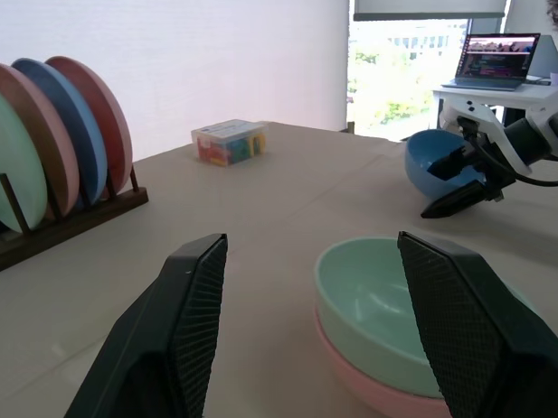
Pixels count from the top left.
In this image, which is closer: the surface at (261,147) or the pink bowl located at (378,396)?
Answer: The pink bowl located at (378,396)
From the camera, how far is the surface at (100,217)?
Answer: Approximately 49.6 centimetres
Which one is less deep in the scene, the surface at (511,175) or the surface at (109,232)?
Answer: The surface at (511,175)
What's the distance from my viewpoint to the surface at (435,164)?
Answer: Approximately 46.5 centimetres
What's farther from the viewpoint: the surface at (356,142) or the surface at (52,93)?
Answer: The surface at (356,142)
